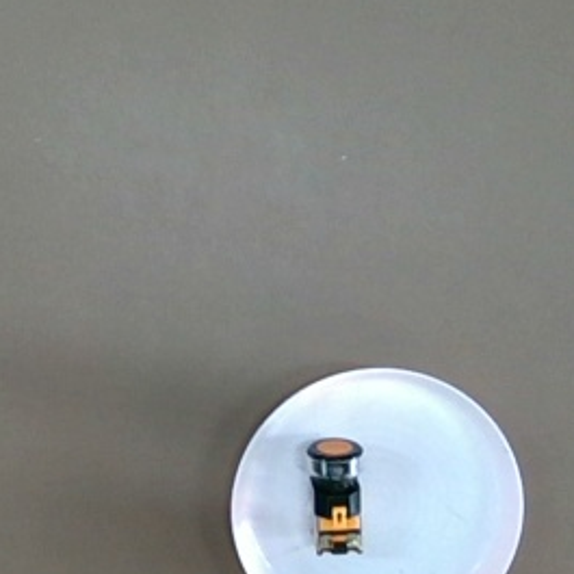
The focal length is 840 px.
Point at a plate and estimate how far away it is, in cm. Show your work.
Location: (438, 468)
Edges: (232, 509), (523, 509)
Apparent size = 523 - 232 = 291 px
Actual size: about 18.6 cm
Depth = focal length * actual size / apparent size = 840 * 18.6 / 291 = 53.7 cm
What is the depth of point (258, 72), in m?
0.52
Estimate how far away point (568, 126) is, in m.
0.52
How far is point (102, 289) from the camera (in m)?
0.54
